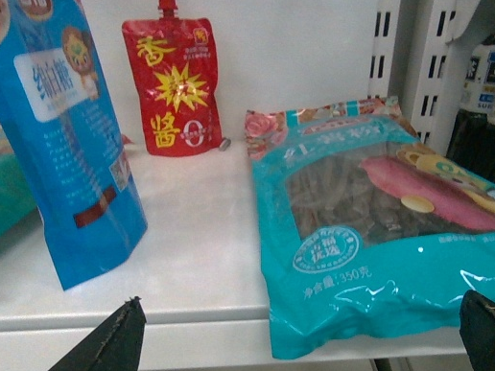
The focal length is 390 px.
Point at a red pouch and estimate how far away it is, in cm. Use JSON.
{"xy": [171, 85], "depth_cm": 43.7}
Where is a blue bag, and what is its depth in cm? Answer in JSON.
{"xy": [55, 135], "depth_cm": 21.5}
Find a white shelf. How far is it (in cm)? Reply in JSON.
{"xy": [189, 342], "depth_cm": 23.7}
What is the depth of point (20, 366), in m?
0.241
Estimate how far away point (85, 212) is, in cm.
23.8
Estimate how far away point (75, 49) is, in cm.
24.5
